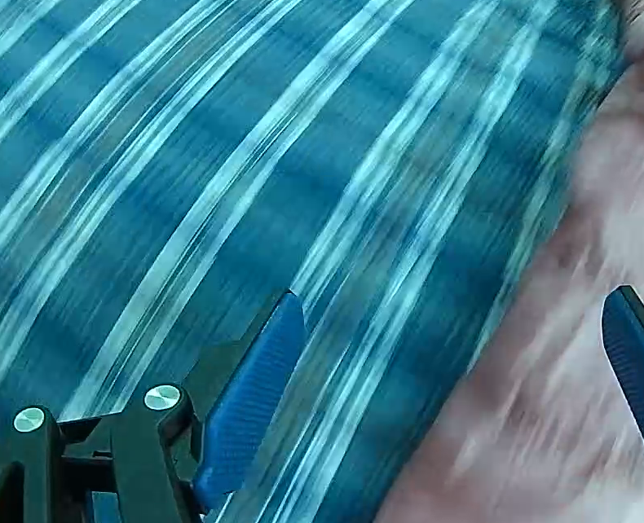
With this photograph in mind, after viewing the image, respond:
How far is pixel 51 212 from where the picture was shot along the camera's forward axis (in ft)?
0.56

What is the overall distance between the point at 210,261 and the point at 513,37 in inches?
7.29

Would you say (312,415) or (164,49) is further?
(164,49)

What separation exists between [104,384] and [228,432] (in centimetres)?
8.6

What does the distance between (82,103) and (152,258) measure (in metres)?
0.08

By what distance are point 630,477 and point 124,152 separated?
20.8cm

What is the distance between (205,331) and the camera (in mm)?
159

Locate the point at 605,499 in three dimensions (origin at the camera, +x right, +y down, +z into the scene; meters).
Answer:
(0.079, 0.078, 0.125)

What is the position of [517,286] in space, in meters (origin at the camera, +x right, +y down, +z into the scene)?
(0.063, 0.009, 0.156)

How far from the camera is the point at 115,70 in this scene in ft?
0.64

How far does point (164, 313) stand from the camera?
16.0 centimetres

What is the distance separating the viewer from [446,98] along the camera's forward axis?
0.20 metres

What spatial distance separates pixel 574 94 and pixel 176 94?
18.5 cm

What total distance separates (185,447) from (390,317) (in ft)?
0.33

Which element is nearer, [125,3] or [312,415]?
[312,415]

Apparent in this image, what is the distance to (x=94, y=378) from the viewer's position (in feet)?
0.49

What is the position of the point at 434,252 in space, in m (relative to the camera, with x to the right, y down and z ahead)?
(0.040, -0.003, 0.176)

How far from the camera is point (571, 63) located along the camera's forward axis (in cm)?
22.2

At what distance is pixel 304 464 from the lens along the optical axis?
145 millimetres

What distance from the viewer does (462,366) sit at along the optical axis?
0.526ft

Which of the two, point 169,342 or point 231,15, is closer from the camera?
point 169,342
